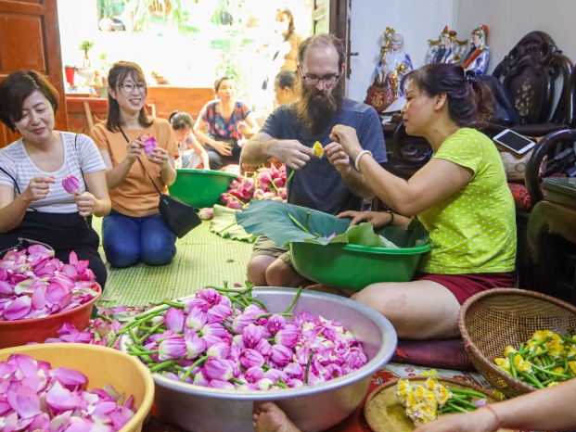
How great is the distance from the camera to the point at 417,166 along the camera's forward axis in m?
2.93

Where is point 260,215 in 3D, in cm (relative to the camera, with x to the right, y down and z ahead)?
(-9, 0, 154)

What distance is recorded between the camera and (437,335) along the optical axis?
148 centimetres

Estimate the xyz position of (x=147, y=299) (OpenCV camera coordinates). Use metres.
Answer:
(-0.59, 0.35, 1.98)

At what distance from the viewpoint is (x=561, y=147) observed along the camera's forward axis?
2722 millimetres

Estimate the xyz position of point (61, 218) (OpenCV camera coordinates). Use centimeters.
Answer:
(-85, 1, 177)

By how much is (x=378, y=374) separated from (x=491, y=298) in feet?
1.32

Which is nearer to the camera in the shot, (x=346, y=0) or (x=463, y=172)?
(x=463, y=172)

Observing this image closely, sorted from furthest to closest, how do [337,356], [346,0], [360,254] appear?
[346,0]
[360,254]
[337,356]

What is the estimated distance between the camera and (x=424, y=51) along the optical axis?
397cm

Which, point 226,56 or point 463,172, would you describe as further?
point 226,56

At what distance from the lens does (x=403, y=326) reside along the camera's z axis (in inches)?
56.4

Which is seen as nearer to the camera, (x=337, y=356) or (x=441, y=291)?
(x=337, y=356)

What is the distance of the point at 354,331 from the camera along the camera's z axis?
127 centimetres

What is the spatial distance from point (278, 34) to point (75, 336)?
21.0 ft

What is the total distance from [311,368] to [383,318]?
23 centimetres

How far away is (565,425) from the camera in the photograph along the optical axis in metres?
0.78

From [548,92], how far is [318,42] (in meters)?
1.72

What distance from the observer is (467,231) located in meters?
1.52

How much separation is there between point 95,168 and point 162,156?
365mm

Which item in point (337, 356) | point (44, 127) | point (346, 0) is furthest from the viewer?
point (346, 0)

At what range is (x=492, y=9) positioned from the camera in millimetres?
3439

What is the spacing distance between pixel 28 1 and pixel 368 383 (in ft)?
12.9
